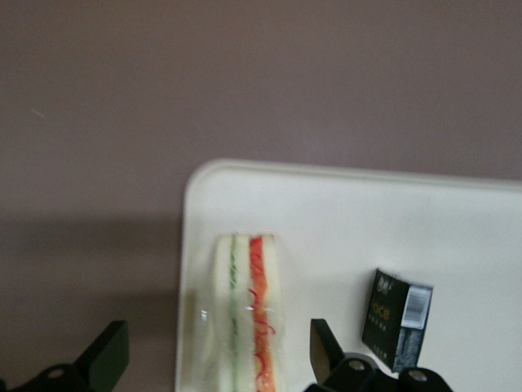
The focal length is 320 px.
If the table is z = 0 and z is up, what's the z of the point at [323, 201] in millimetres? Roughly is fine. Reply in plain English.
Its height is 0 mm.
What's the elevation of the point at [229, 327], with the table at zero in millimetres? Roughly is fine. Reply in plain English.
It's 66 mm up.
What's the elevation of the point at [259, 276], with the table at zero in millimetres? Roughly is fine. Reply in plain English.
Its height is 51 mm.
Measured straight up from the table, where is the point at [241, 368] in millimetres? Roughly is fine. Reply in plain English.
It's 78 mm up.
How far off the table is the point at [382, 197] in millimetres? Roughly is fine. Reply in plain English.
It's 0 mm up.
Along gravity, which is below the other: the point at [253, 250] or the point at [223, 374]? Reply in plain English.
The point at [253, 250] is lower.
